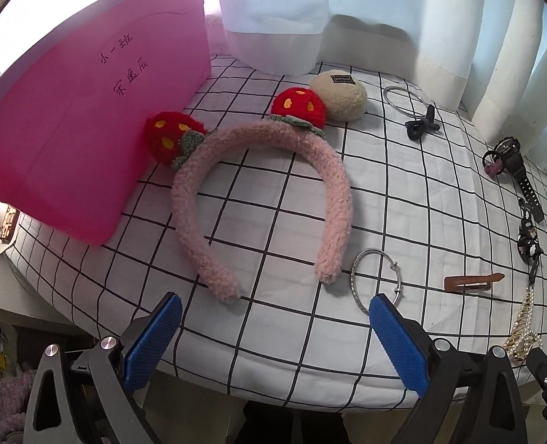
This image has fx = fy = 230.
Find the distance between the spot at 106,89 and the camera.
Answer:
127 millimetres
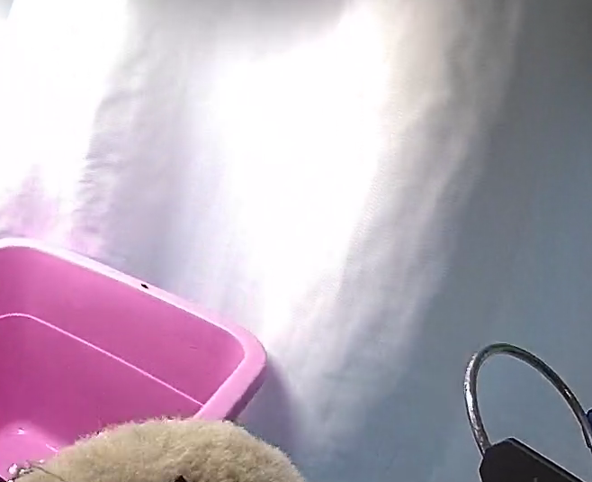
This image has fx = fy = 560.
Find the distance between the spot at 147,237 and the camera.
Answer:
433 millimetres
